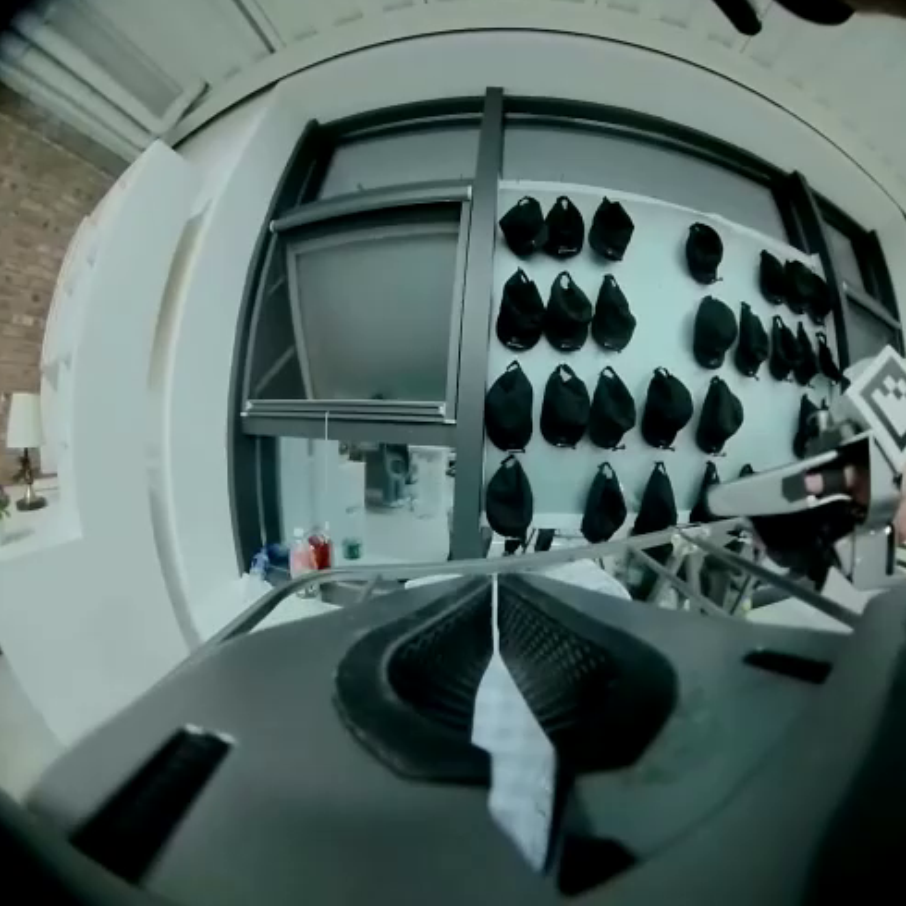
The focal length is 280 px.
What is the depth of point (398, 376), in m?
1.041
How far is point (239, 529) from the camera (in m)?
0.848
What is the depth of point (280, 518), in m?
1.065
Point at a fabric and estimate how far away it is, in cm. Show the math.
Pixel: (509, 398)
Edge pixels: (508, 365), (508, 450)
Span in the image = 450 − 365 = 85 px
Physical span ≈ 25.6 cm
Distance from the camera = focal length × physical span ÷ span in the image = 280 × 25.6 ÷ 85 = 84.3 cm
